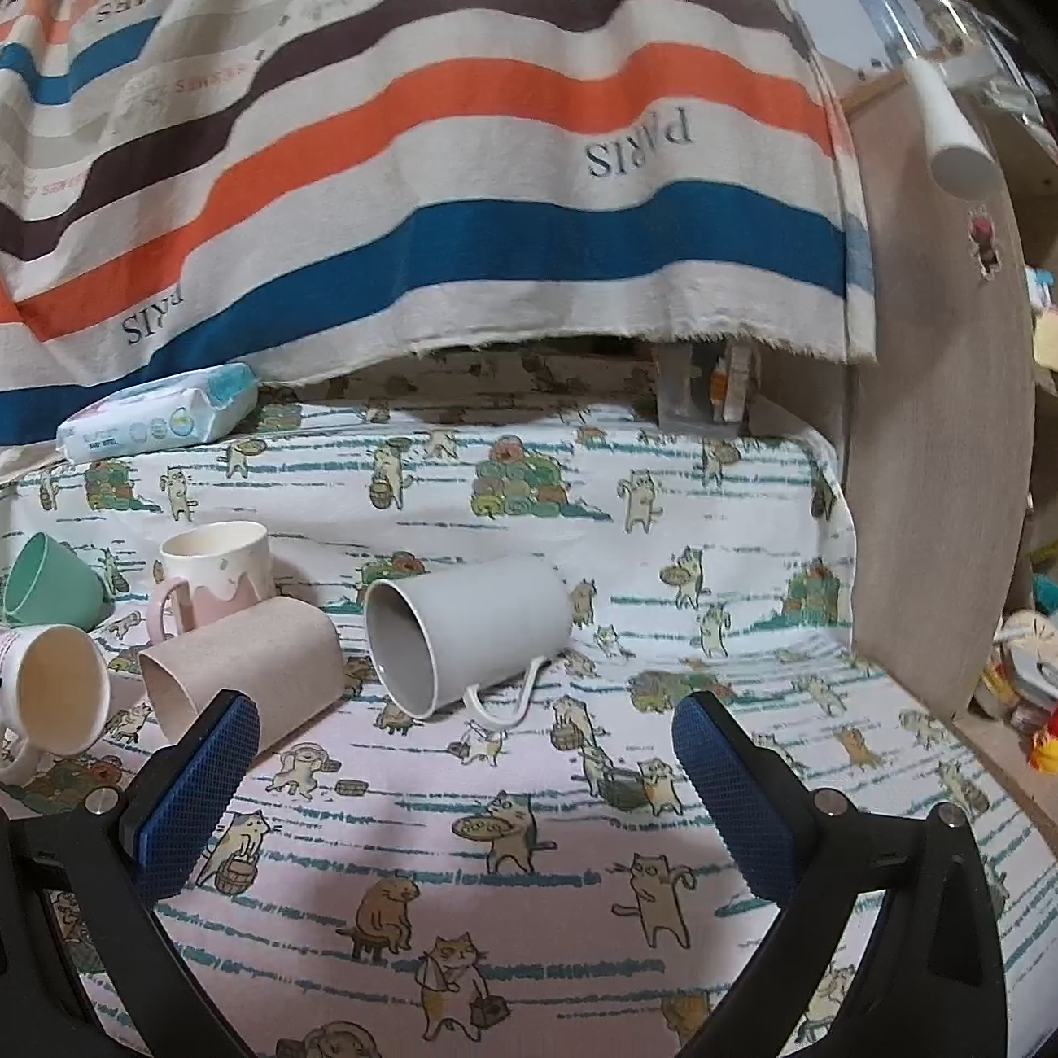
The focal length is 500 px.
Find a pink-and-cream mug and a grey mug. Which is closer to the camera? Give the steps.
Pink-and-cream mug: pixel (216, 582), depth ≈ 29.6 cm
Grey mug: pixel (467, 627), depth ≈ 26.5 cm
Compare the depths: 26.5 < 29.6
Closer: grey mug
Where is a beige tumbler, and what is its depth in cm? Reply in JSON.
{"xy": [247, 667], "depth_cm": 22.8}
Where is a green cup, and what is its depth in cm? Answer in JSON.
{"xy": [53, 582], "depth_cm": 34.7}
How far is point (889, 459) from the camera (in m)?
0.29
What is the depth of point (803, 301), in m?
0.27
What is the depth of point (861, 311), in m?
0.27
